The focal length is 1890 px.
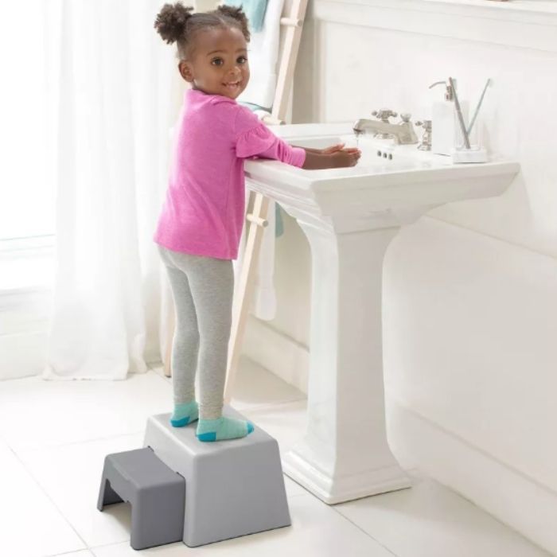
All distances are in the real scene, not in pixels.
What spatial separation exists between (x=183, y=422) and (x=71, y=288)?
1.57 metres

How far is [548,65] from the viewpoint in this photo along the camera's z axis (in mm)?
4175

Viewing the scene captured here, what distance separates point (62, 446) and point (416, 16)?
1611 millimetres

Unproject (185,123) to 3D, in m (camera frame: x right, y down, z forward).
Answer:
(-0.22, -0.36, 4.44)

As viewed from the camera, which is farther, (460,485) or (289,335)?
(289,335)

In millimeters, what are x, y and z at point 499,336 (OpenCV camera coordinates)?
(539, 143, 4605)

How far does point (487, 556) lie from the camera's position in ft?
14.4

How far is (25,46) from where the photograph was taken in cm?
624

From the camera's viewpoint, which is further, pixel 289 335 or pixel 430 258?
pixel 289 335

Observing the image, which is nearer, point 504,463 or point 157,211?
point 504,463

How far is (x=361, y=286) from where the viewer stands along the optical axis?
15.6 feet

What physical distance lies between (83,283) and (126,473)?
1.84 metres

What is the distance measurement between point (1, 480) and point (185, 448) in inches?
29.7

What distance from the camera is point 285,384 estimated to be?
626 centimetres

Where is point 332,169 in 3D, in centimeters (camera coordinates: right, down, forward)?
(12, -25, 438)

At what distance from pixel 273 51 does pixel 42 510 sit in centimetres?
164

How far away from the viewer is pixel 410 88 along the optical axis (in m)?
4.92

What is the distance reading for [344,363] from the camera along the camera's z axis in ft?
15.8

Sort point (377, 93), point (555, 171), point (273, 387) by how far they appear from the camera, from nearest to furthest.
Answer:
point (555, 171), point (377, 93), point (273, 387)

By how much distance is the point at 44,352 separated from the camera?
637 centimetres

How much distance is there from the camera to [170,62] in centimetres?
613

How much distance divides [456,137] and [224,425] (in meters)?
0.89

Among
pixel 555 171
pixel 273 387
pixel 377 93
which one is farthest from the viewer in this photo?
pixel 273 387
